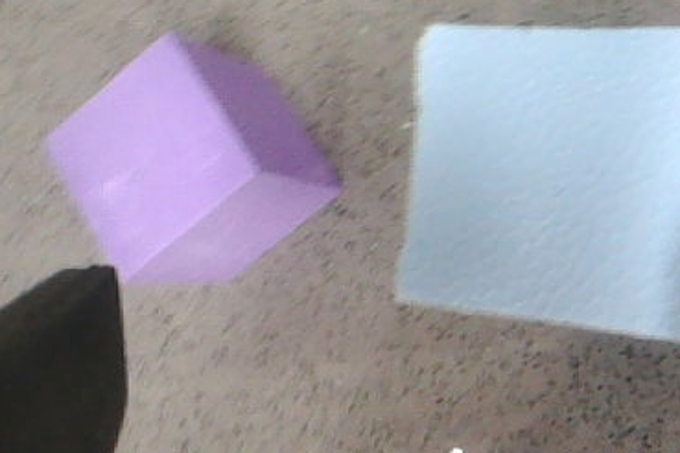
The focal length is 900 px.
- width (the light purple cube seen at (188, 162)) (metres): 0.08
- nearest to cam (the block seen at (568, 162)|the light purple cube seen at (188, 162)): block
